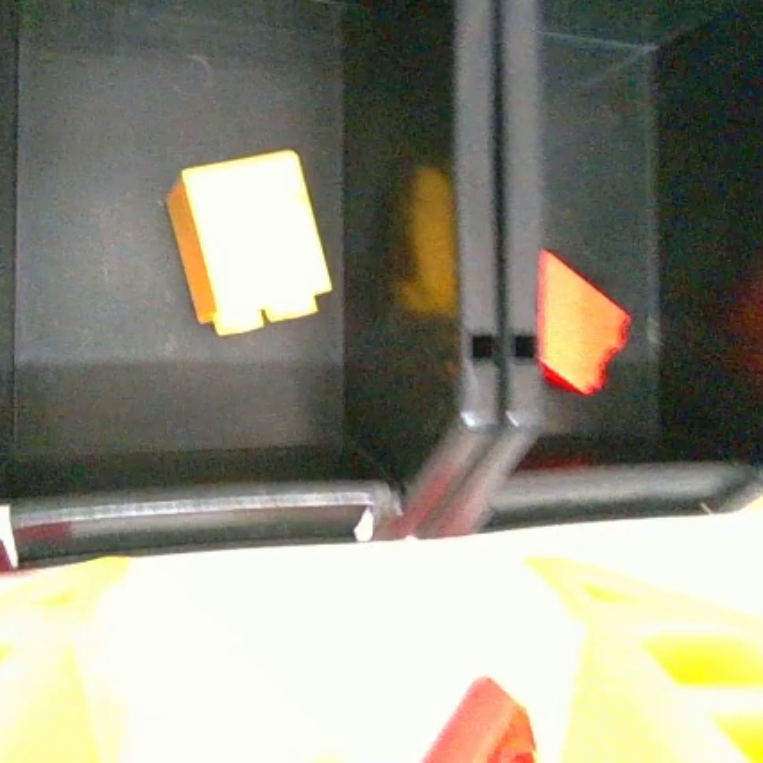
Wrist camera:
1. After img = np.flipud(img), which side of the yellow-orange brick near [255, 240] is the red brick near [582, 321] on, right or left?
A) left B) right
B
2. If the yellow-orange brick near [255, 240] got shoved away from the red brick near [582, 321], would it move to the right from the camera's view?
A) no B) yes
A
